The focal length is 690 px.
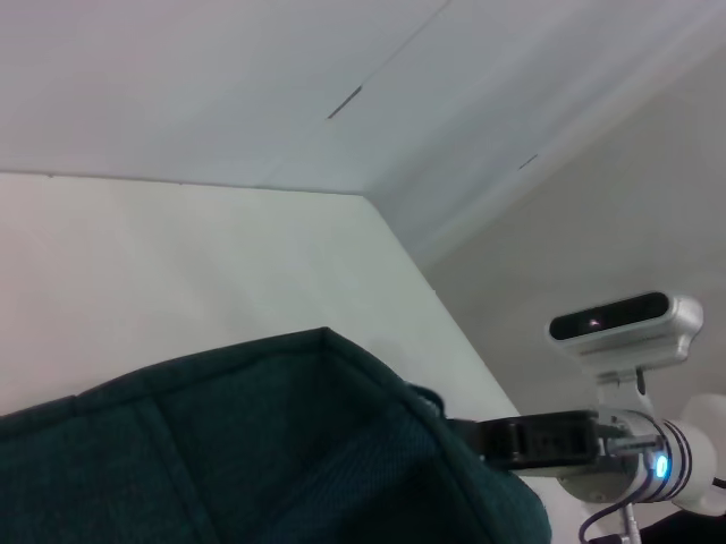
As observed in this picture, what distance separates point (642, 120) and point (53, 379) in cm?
127.5

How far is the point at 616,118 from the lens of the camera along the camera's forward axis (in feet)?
4.371

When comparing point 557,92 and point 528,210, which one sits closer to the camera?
point 557,92

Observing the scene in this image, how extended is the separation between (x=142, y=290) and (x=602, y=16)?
619 millimetres

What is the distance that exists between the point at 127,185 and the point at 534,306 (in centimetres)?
111.3

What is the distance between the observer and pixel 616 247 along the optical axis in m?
1.420

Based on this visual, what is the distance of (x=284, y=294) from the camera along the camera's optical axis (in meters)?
0.608

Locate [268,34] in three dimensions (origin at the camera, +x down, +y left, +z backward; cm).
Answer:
(-16.3, 5.9, -46.9)

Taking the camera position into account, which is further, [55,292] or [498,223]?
[498,223]

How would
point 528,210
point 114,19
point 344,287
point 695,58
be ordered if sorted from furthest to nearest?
point 528,210 → point 695,58 → point 344,287 → point 114,19

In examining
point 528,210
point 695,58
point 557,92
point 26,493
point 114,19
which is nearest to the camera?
point 26,493

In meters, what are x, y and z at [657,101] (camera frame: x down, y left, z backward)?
(-0.338, -0.582, -1.350)

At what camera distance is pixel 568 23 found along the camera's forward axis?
759mm

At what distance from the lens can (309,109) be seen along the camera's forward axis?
1.958 ft

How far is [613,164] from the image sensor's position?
54.93 inches

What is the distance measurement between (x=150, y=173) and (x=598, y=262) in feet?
3.643

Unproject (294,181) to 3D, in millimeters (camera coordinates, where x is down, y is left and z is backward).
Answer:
(-98, 65, -724)

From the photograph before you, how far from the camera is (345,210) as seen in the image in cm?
82.2

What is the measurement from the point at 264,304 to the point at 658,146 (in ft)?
3.510

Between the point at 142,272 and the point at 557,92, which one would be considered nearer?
the point at 142,272

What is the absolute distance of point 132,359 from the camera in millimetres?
430

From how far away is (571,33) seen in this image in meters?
0.793

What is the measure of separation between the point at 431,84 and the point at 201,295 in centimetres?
33.8
